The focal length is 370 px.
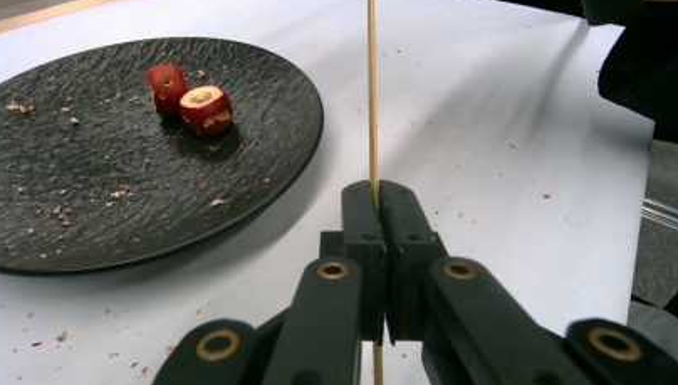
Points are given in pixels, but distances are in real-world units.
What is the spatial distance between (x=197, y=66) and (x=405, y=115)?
0.513 feet

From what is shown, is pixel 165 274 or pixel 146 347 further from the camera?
pixel 165 274

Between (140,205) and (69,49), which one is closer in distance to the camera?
(140,205)

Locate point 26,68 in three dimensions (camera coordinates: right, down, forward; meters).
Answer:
(-0.248, -0.098, 0.285)

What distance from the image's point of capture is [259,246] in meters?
0.178

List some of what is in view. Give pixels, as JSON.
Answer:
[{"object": "skewer", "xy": [371, 98]}]

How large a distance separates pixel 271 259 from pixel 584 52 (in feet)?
1.127

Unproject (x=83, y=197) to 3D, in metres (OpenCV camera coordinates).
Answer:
(-0.128, 0.003, 0.181)

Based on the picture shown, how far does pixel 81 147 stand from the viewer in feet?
0.683

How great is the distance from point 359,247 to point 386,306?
1.6 cm

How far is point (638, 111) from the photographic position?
23.1cm

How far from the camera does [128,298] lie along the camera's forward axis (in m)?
0.157

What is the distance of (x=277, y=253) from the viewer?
17.5cm

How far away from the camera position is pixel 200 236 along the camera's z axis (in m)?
0.153

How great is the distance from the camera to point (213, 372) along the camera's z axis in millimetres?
50

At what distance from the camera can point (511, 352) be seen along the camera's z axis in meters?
0.047

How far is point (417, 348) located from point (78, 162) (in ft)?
0.654

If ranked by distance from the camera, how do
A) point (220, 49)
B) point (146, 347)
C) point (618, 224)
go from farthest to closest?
point (220, 49)
point (618, 224)
point (146, 347)
